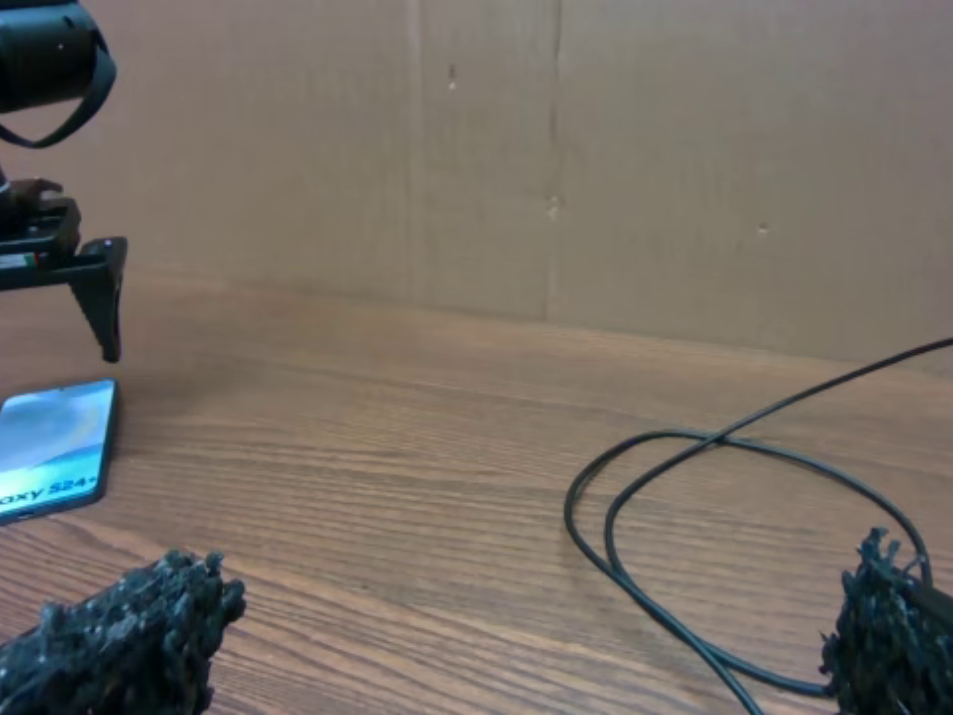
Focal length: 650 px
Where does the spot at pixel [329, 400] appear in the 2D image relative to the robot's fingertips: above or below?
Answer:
Above.
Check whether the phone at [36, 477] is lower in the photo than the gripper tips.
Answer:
No.
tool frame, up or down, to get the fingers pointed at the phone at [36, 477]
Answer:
Down.
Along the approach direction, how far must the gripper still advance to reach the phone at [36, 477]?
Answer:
25.5 centimeters.
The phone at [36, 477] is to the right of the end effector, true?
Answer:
No.
